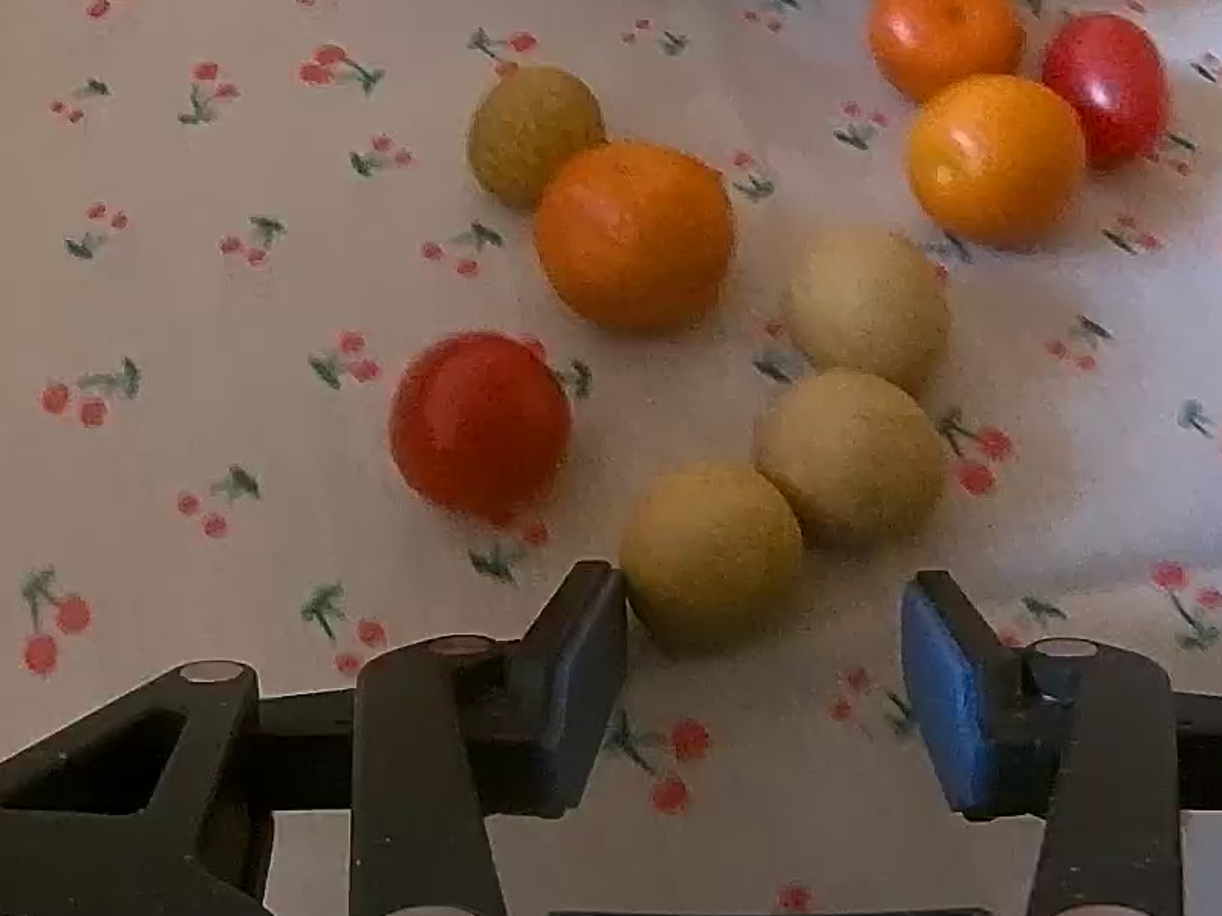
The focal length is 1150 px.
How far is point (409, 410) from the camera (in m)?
0.17
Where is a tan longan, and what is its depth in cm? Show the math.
Position in the image: (710, 552)
Edges: (682, 469), (743, 638)
Apparent size = √((743 - 682)² + (638 - 469)²) = 180 px
Real size ≈ 2.7 cm
Distance = focal length · real size / apparent size = 1150 · 2.7 / 180 = 17.2 cm
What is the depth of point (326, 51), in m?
0.24
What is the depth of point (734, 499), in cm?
16.7
